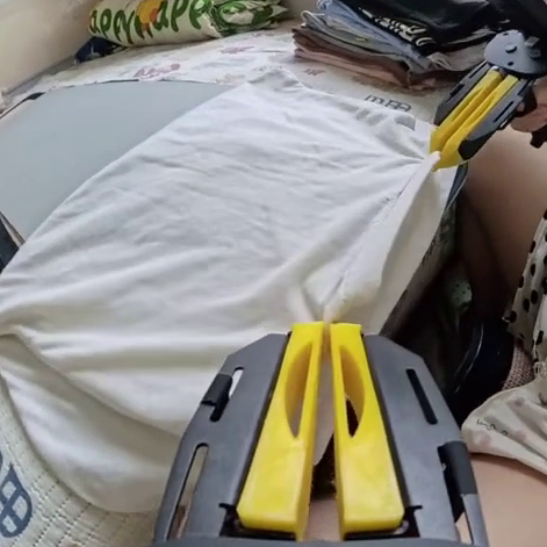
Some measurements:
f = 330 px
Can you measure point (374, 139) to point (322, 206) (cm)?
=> Close to 21.0 centimeters.
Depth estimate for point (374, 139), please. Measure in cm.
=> I'd say 50.7 centimeters.
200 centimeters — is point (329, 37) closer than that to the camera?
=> Yes.
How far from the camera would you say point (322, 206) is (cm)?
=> Depth: 39.1 centimeters.
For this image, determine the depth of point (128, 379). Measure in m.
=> That's 0.270 meters.
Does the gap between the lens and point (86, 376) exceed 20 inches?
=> No.
